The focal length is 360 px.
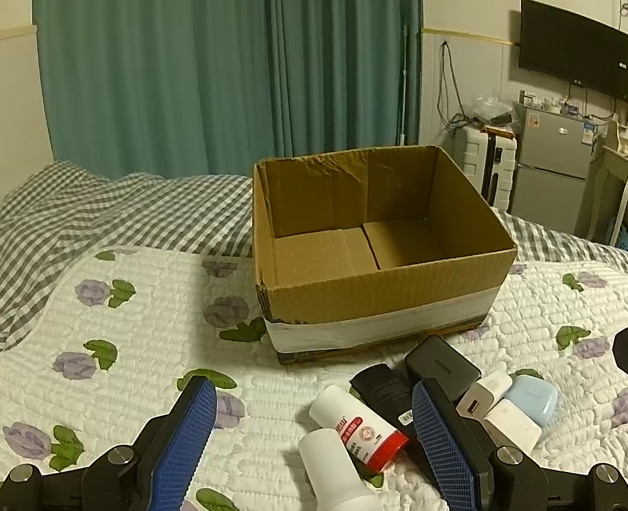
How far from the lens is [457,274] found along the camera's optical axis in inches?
10.63

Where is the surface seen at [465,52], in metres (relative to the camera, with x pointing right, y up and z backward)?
(0.839, 1.152, -1.690)

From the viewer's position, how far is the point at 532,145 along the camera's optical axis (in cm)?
146.1

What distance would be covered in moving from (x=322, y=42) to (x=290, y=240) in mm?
1982

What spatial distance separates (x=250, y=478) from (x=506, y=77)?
2.164 meters

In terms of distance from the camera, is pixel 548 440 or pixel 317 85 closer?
pixel 548 440

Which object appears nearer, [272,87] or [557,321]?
[557,321]

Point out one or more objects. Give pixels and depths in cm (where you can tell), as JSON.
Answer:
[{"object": "black power bank", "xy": [444, 368], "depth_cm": 28.8}, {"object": "black tube", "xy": [382, 391], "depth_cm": 29.0}, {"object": "empty open cardboard box", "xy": [374, 264]}, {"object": "red cap", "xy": [388, 452], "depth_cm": 22.4}, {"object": "light blue earbud case", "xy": [533, 397], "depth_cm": 25.1}, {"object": "white cylinder", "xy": [347, 501], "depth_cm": 18.4}]

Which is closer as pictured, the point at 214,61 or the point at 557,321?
the point at 557,321

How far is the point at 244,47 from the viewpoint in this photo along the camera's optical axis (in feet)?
5.704

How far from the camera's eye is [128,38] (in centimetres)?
101.2

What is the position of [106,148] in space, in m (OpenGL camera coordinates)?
(-0.717, 0.386, -1.084)

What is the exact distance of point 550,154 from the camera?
1.449 metres

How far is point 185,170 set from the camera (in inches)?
57.54

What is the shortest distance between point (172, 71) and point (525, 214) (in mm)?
1749

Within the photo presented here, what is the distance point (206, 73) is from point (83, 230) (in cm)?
130.8

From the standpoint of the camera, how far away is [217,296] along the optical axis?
1.268ft

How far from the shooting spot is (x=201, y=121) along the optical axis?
1.493m
